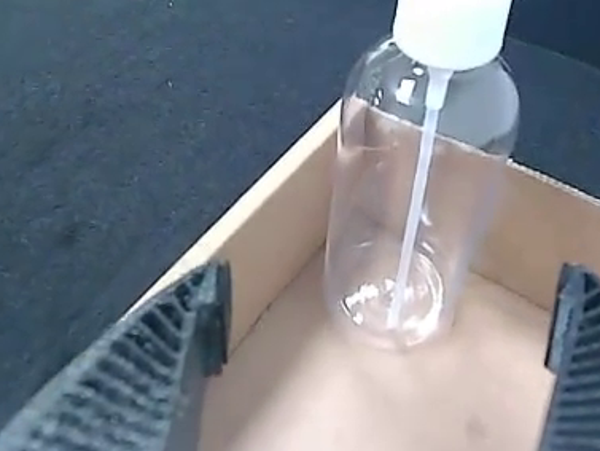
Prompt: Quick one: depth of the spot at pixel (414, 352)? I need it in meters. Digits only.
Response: 0.231

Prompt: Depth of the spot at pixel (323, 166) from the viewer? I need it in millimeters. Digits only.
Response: 221

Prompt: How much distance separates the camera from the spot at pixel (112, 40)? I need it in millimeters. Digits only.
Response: 326

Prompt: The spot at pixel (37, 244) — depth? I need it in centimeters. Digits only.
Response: 25.7

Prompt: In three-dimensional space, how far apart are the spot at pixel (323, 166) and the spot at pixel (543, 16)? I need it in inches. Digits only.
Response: 15.0

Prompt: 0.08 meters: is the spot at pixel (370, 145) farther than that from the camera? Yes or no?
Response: yes

